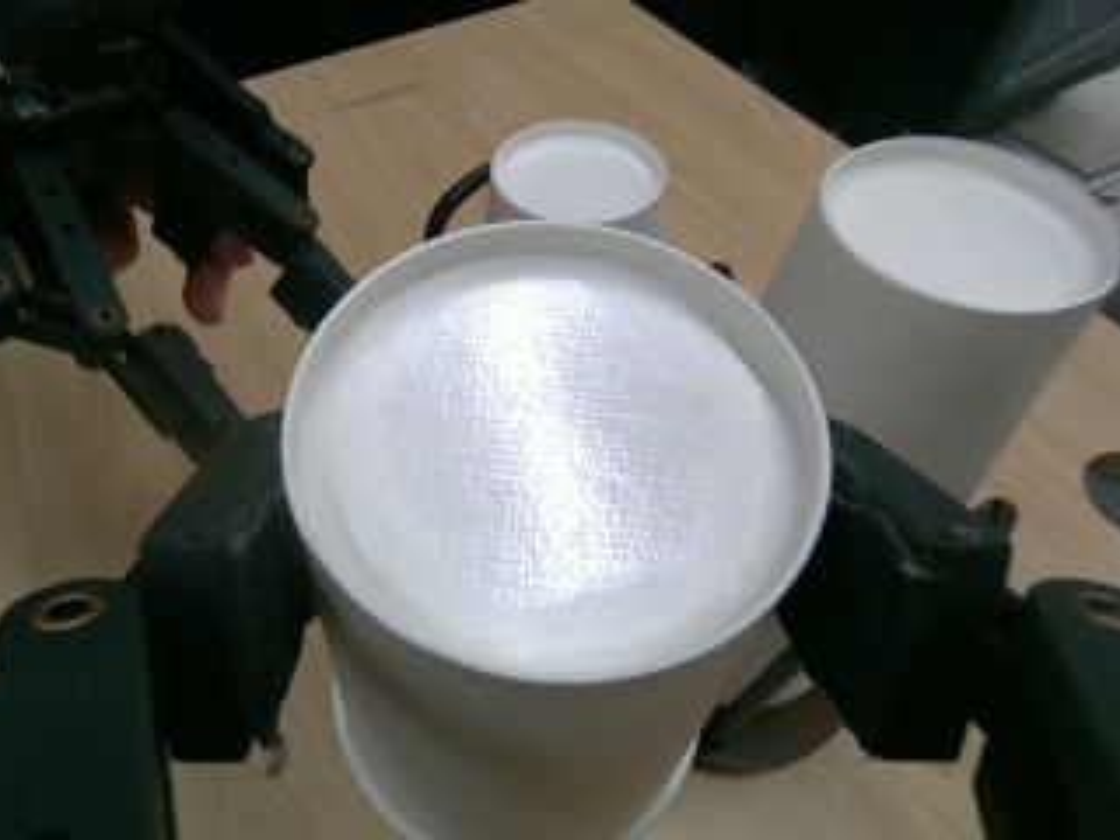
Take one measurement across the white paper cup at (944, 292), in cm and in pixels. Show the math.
Physical size ≈ 6.0 cm
Edges: (812, 204), (1056, 367)
Size in pixels = √((1056 - 812)² + (367 - 204)²) = 293 px
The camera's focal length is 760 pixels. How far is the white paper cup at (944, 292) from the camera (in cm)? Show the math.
Distance = focal length × physical size / size in pixels = 760 × 6.0 / 293 = 15.6 cm
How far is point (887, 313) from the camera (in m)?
0.155
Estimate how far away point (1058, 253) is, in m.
0.154
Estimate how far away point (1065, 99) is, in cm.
167.6
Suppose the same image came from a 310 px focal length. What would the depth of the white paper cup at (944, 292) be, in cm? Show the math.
Distance = focal length × physical size / size in pixels = 310 × 6.0 / 293 = 6.3 cm
